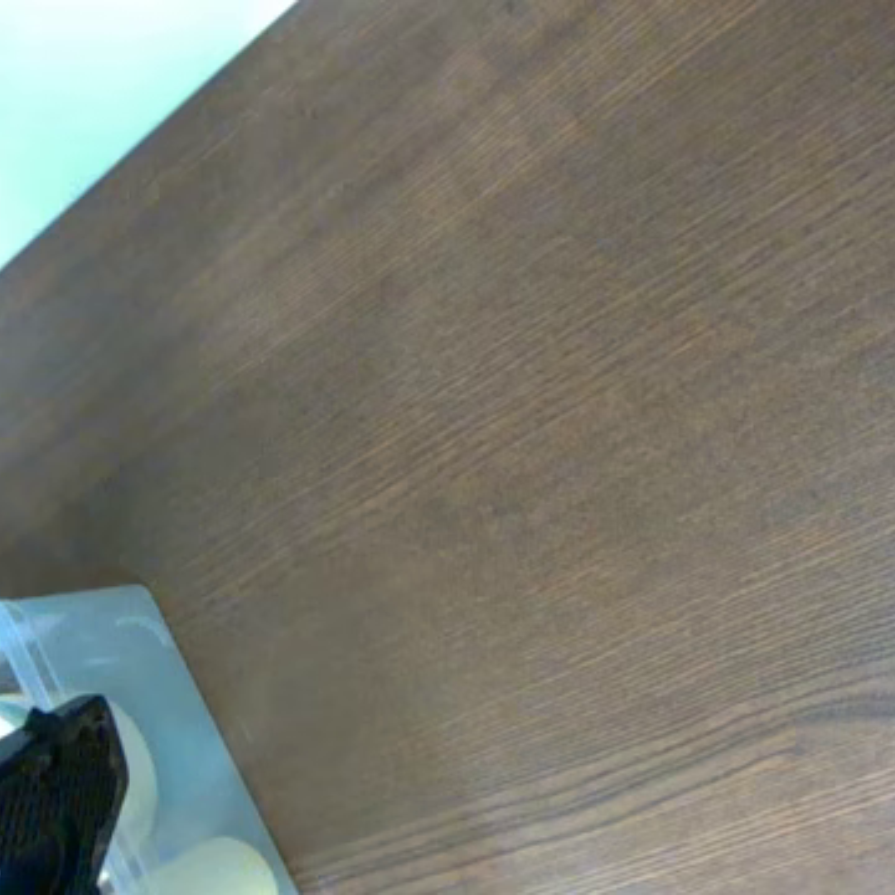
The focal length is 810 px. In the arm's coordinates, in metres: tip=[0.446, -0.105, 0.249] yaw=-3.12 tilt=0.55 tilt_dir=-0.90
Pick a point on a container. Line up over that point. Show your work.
Container: pixel (45, 650)
Where the gripper would land: (728, 528)
Offset right in the picture ≈ -0.291 m
Offset up in the picture ≈ -0.060 m
Picture right, in the arm's axes = (cos(yaw), sin(yaw)) = (cos(-3.12), sin(-3.12)) = (-1.000, -0.022)
Picture up, in the arm's axes = (-sin(yaw), cos(yaw)) = (0.022, -1.000)
Move = offset right × picture right + offset up × picture up = -0.291 × (-1.000, -0.022) + (-0.060) × (0.022, -1.000) = (0.290, 0.066) m
Target = tip + move = (0.446, -0.105) + (0.290, 0.066) = (0.736, -0.039) m
Distance to move = √(0.290² + 0.066²) = 0.297 m
Already lined up (within 0.02 m)? 0.297 ≥ 0.02, so no
